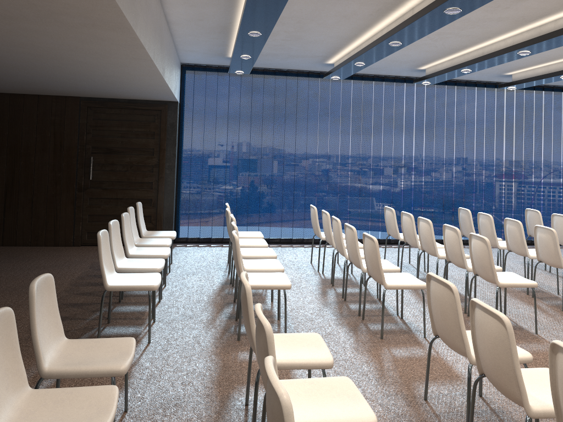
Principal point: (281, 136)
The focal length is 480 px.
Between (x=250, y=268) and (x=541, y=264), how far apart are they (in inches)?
211

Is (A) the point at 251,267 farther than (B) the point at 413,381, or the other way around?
(A) the point at 251,267

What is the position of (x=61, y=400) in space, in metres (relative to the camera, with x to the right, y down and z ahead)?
(-1.02, 1.22, 2.23)

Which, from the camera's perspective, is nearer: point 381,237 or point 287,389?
point 287,389

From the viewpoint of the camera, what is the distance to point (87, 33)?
11.4ft

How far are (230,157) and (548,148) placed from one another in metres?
6.22

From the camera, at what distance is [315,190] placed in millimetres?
8759

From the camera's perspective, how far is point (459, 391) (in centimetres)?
340

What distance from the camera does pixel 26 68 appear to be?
5230mm

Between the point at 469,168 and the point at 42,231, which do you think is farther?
the point at 469,168

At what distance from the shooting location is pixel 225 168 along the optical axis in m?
8.52

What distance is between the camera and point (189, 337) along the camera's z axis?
421 cm

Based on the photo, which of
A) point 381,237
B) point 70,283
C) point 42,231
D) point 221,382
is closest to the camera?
point 221,382

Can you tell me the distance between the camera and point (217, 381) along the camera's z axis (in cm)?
344

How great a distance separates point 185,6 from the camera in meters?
5.10

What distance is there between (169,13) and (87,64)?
43.1 inches

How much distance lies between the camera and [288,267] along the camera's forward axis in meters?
6.91

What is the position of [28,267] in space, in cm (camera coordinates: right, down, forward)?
(-337, 175, 642)

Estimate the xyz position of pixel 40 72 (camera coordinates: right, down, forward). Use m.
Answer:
(-2.74, -0.73, 5.47)

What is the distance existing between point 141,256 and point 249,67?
330 cm

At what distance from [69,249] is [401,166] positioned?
5906 millimetres

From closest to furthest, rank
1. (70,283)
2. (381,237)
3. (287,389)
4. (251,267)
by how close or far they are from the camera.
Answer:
1. (287,389)
2. (251,267)
3. (70,283)
4. (381,237)

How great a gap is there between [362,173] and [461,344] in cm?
601
